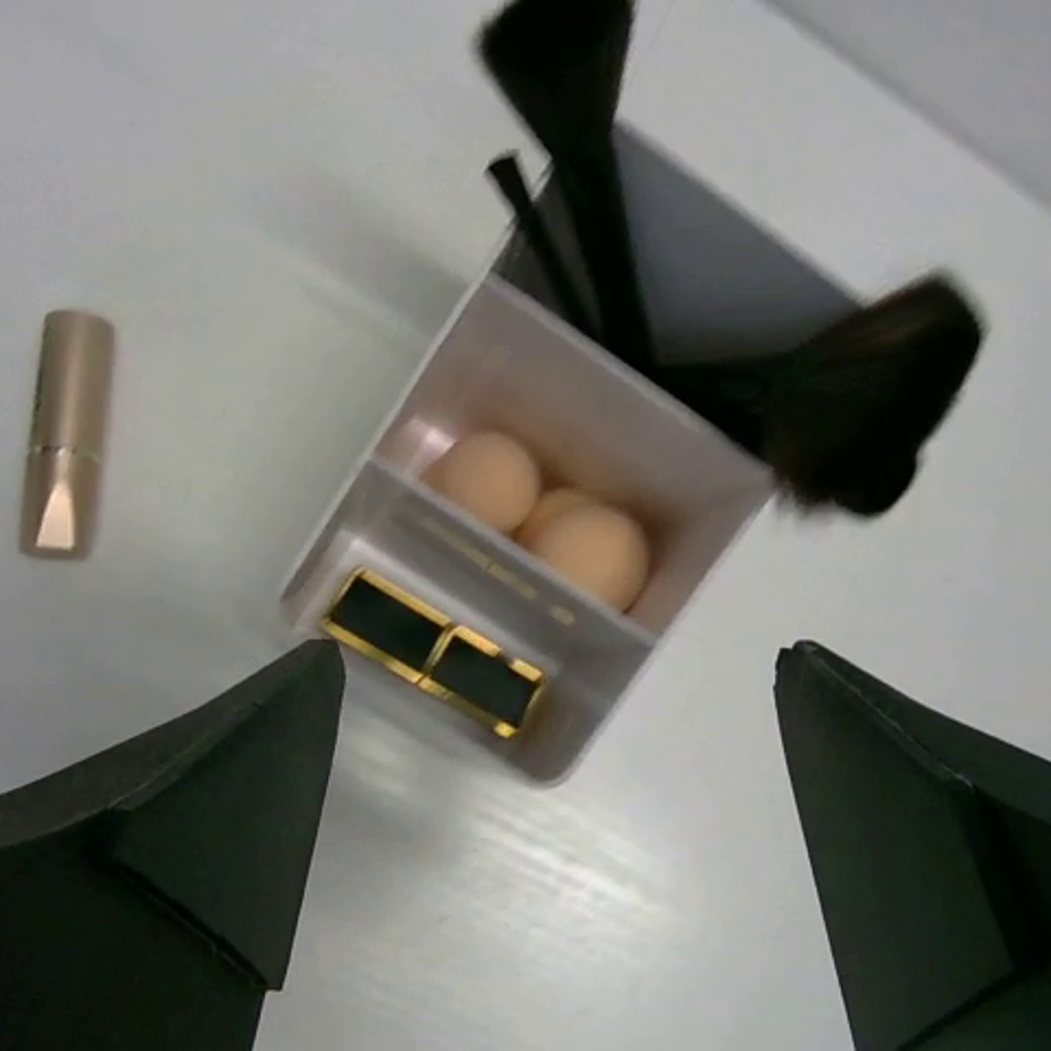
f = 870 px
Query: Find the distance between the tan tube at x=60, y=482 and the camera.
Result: Approx. 26.5 cm
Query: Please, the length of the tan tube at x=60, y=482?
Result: Approx. 8.1 cm
